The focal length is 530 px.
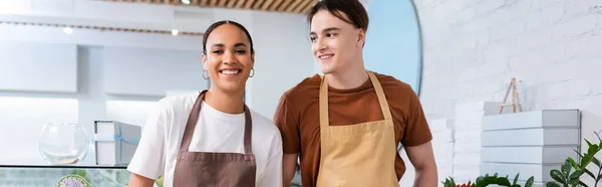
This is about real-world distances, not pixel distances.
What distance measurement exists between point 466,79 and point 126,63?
4.65 meters

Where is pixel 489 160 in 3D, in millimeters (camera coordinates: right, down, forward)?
(749, 265, 2104)

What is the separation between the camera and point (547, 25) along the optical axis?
1.99 m

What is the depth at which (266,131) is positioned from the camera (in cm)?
139

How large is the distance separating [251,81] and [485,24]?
3.39m

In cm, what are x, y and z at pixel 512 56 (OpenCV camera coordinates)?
(87, -15, 218)

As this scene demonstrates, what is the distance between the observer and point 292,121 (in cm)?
145

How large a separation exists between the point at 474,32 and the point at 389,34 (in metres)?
0.91

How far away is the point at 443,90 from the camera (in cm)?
276

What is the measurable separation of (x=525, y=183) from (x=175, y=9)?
14.2 feet

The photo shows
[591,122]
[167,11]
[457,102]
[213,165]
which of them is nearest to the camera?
[213,165]

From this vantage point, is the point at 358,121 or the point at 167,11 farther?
the point at 167,11

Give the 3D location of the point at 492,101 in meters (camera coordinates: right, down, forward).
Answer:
(0.83, 0.03, 2.29)

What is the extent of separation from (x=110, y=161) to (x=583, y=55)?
179 cm

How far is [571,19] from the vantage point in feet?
6.09

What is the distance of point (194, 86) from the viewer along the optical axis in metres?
6.54

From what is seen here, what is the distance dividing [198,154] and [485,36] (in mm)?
1587

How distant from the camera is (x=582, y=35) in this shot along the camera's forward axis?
1.80 metres

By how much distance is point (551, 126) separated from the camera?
1.76m

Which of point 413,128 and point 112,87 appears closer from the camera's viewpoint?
point 413,128

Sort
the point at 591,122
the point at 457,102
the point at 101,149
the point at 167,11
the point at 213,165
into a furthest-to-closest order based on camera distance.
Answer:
the point at 167,11
the point at 457,102
the point at 101,149
the point at 591,122
the point at 213,165

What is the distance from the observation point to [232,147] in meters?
1.36
